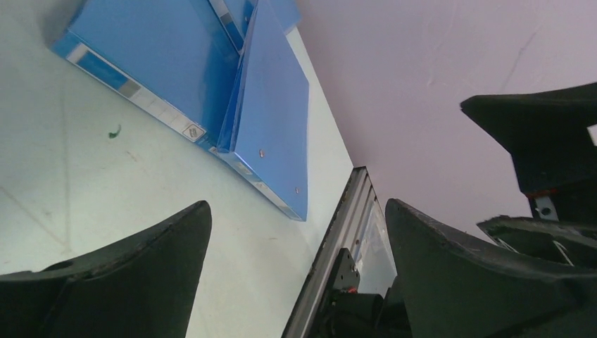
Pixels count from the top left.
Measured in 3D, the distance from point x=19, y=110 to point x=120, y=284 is 15.2 cm.
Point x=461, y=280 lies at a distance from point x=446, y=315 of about 1.5 cm.
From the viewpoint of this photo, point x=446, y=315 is 8.7 cm away.
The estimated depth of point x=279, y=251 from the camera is 33.9 cm.
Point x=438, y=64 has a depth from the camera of 48.3 cm.
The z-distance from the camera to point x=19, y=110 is 16.3 cm.
